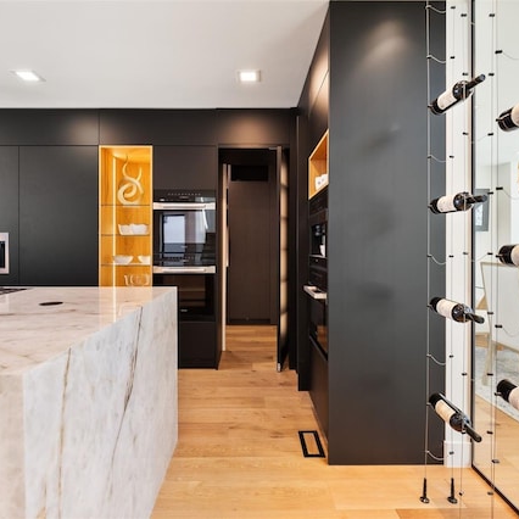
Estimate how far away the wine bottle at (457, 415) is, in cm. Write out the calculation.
Edges: (430, 396), (481, 441)
True size ≈ 28.1 cm
Size in the image = sqrt((481 - 430)^2 + (441 - 396)^2) = 68 px
Focal length ≈ 390 px
Distance = focal length * true size / size in the image = 390 * 28.1 / 68 = 161.2 cm
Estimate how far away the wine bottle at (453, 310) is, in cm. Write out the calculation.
Edges: (428, 302), (484, 321)
True size ≈ 24.2 cm
Size in the image = sqrt((484 - 428)^2 + (321 - 302)^2) = 59 px
Distance = focal length * true size / size in the image = 390 * 24.2 / 59 = 160.0 cm
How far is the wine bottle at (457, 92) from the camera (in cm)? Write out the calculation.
Edges: (431, 111), (484, 74)
True size ≈ 26.3 cm
Size in the image = sqrt((484 - 431)^2 + (111 - 74)^2) = 65 px
Distance = focal length * true size / size in the image = 390 * 26.3 / 65 = 157.8 cm
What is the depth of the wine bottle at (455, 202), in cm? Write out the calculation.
Edges: (428, 207), (488, 197)
True size ≈ 24.5 cm
Size in the image = sqrt((488 - 428)^2 + (207 - 197)^2) = 61 px
Distance = focal length * true size / size in the image = 390 * 24.5 / 61 = 156.6 cm
